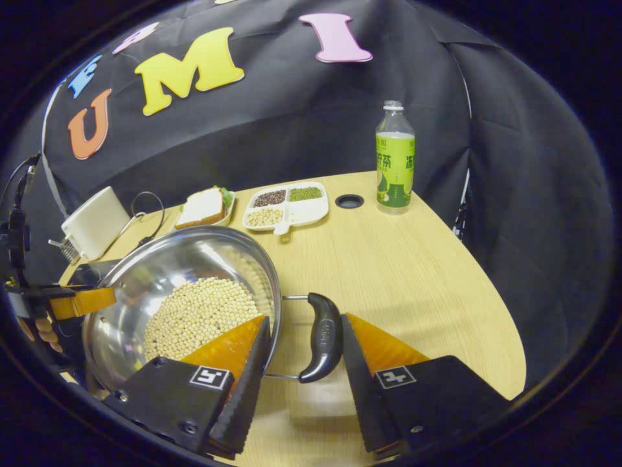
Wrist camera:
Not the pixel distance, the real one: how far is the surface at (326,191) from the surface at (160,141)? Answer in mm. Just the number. 567
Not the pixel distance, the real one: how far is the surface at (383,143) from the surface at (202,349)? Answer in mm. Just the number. 339
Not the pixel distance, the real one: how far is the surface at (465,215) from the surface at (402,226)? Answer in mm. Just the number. 650
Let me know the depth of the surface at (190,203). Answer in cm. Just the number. 43.0
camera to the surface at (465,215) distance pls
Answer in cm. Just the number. 70.4
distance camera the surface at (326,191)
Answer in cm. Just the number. 45.0
